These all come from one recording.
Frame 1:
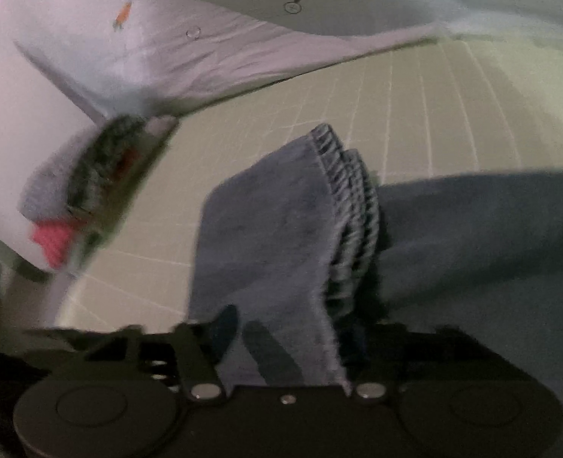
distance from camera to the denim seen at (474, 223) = 13.7 centimeters
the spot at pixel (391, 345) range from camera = 7.3 centimeters
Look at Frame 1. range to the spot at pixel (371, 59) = 34.0 centimeters
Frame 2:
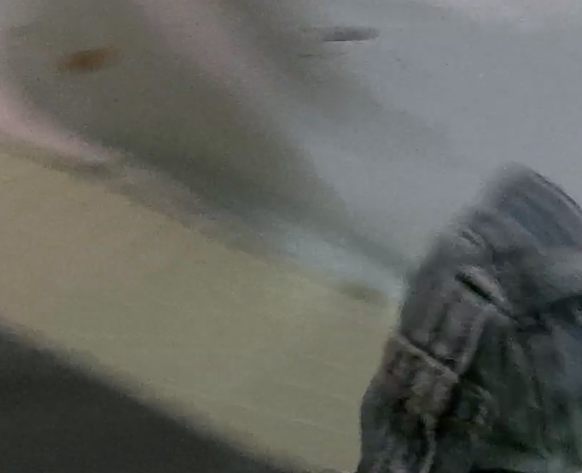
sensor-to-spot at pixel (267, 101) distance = 54.2 centimeters
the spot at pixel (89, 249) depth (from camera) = 42.1 centimeters
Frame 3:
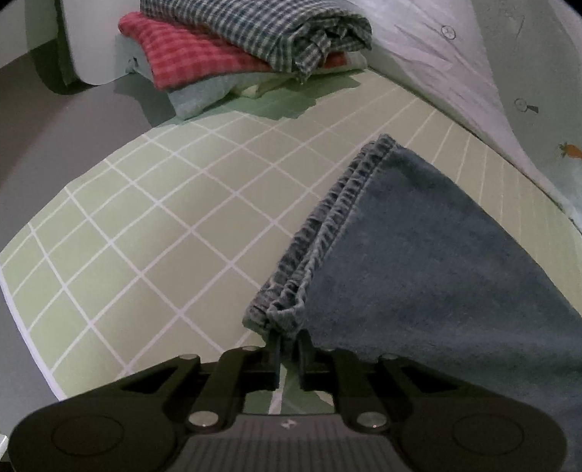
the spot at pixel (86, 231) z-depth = 18.2 centimeters
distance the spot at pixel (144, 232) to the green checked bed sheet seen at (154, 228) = 0.9 centimeters
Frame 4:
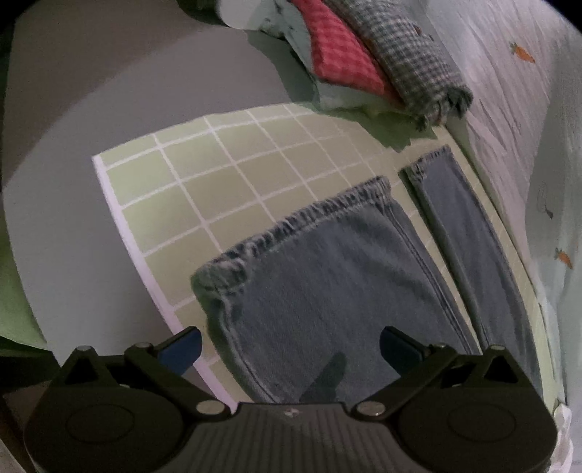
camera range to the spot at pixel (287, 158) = 23.2 centimeters
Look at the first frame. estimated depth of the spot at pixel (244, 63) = 42.9 centimeters
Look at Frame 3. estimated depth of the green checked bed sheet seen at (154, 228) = 19.3 centimeters
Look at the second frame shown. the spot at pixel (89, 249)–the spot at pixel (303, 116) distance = 24.5 centimeters
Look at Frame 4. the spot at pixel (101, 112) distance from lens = 16.6 centimeters
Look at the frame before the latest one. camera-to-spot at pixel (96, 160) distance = 22.6 centimeters
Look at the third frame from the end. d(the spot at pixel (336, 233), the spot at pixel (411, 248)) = 8.2 centimeters
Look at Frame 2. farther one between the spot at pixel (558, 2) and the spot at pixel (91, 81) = the spot at pixel (91, 81)
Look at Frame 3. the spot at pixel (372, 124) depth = 33.2 centimeters
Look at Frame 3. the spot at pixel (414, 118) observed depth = 38.1 centimeters
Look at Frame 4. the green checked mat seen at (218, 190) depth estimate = 19.3 centimeters
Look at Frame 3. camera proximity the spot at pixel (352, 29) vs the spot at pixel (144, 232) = the spot at pixel (144, 232)
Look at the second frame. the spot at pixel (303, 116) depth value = 53.8 centimeters
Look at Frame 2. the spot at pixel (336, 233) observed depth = 58.2 centimeters
